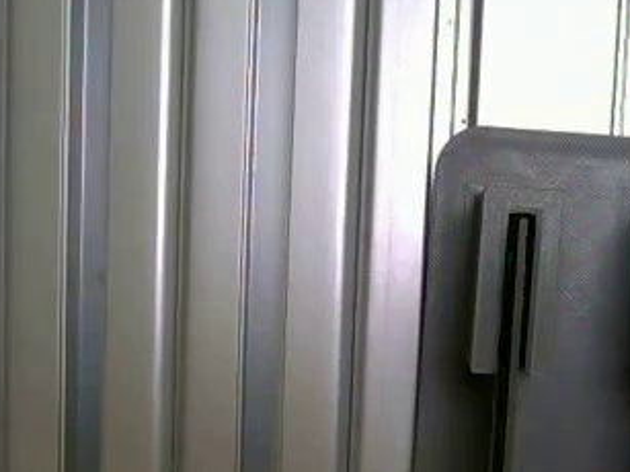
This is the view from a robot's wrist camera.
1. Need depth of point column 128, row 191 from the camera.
around 19.2 cm
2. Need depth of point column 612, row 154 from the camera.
around 17.0 cm
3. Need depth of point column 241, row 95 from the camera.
around 19.0 cm
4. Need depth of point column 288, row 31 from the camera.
around 19.1 cm
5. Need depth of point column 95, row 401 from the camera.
around 19.1 cm
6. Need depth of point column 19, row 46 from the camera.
around 19.7 cm
